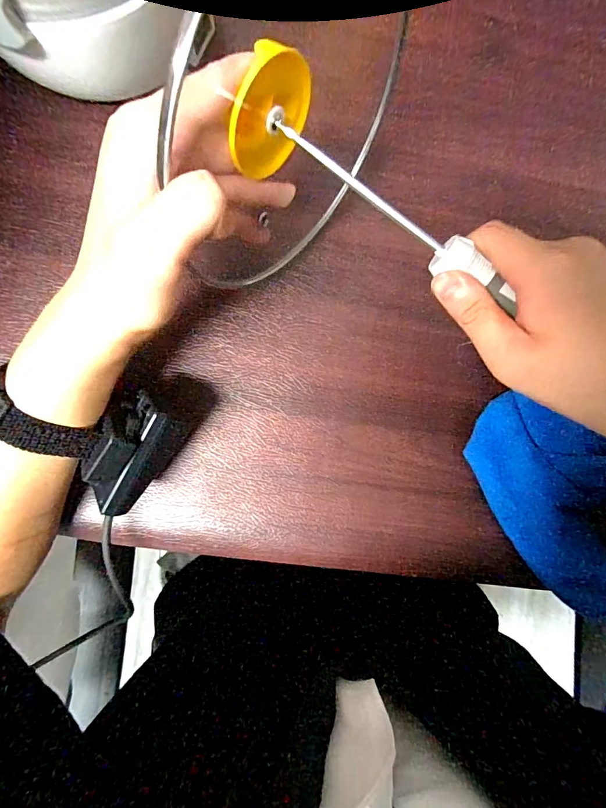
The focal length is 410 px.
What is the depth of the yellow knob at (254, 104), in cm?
19.7
